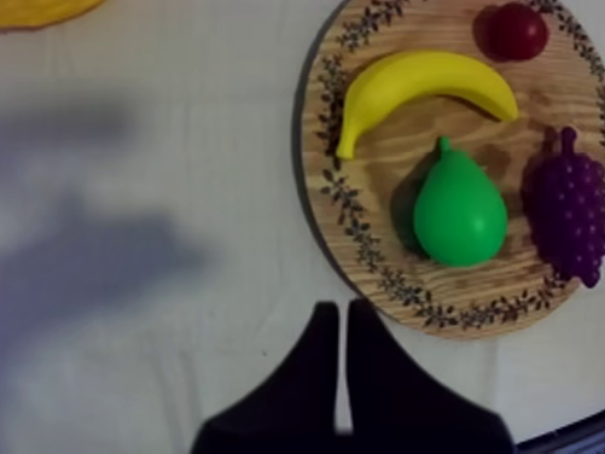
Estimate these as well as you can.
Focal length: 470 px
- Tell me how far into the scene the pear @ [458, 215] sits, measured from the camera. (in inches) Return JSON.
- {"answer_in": 12.2}
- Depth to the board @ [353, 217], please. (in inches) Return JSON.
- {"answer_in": 13.5}
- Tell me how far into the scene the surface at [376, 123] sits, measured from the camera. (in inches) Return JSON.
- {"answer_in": 12.7}
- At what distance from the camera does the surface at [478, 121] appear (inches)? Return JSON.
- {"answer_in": 14.4}
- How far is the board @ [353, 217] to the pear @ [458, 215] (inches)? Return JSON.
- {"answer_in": 3.0}
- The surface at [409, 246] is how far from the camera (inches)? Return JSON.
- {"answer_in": 14.1}
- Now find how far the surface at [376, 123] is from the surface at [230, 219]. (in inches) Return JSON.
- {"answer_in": 4.9}
